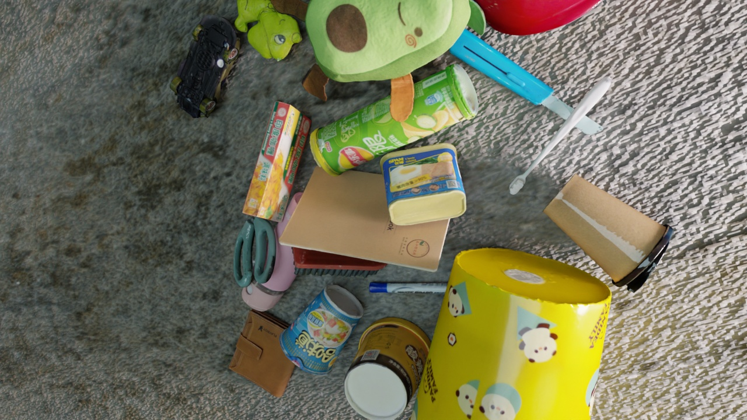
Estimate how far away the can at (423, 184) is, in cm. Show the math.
Opposite edges: (385, 191), (461, 178)
Actual size across the view ~ 9.9 cm
Size in pixels = sqrt((461 - 385)**2 + (191 - 178)**2) = 77 px
Focal length ~ 540 px
Depth = focal length * actual size / size in pixels = 540 * 9.9 / 77 = 69.4 cm
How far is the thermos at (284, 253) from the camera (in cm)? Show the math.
Opposite edges: (302, 192), (243, 301)
Actual size across the view ~ 19.0 cm
Size in pixels = sqrt((302 - 243)**2 + (301 - 192)**2) = 124 px
Depth = focal length * actual size / size in pixels = 540 * 19.0 / 124 = 82.7 cm
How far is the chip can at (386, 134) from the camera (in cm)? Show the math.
Opposite edges: (315, 162), (474, 86)
Actual size across the view ~ 22.9 cm
Size in pixels = sqrt((474 - 315)**2 + (162 - 86)**2) = 176 px
Depth = focal length * actual size / size in pixels = 540 * 22.9 / 176 = 70.3 cm
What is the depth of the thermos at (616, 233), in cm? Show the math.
Opposite edges: (548, 204), (657, 264)
Actual size across the view ~ 14.9 cm
Size in pixels = sqrt((657 - 548)**2 + (264 - 204)**2) = 124 px
Depth = focal length * actual size / size in pixels = 540 * 14.9 / 124 = 64.9 cm
